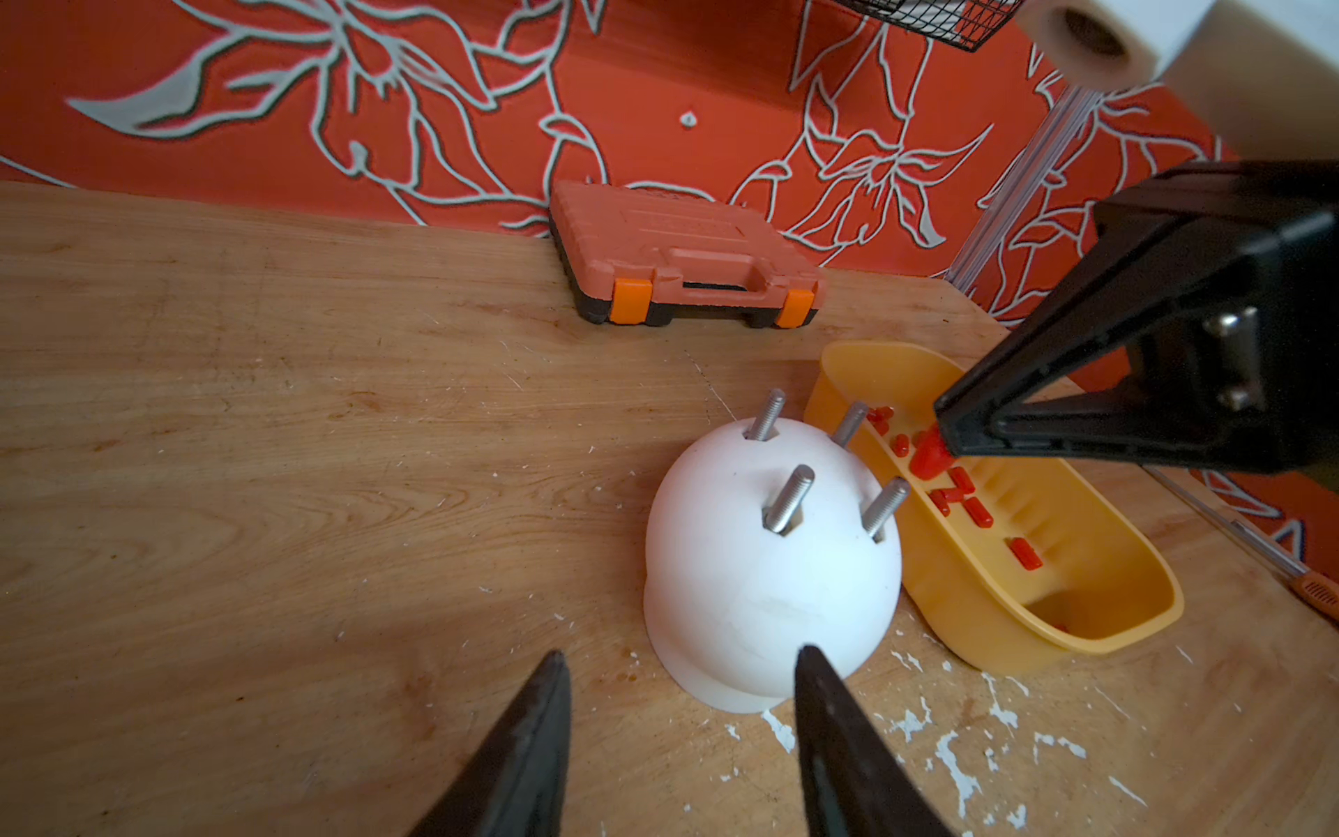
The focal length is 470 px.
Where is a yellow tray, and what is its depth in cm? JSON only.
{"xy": [1011, 617], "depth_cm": 24.2}
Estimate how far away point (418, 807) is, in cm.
17.5
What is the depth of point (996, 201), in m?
0.781
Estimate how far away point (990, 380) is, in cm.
14.8
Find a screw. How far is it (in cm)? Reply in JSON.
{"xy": [778, 513], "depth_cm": 16.8}
